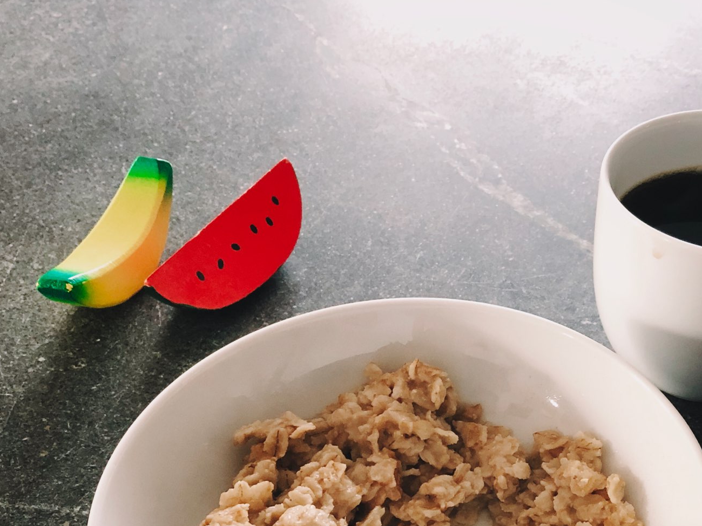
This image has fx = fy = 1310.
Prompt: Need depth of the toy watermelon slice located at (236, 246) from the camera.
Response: 18.8 inches

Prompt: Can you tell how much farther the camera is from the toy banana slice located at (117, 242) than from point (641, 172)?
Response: 2.9 inches

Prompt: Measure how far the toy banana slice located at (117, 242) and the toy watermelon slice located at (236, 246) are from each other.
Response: 2.0 inches

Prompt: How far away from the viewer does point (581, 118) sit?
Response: 22.4 inches

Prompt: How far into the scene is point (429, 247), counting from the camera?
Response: 19.8 inches

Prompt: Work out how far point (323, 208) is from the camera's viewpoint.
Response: 20.6 inches

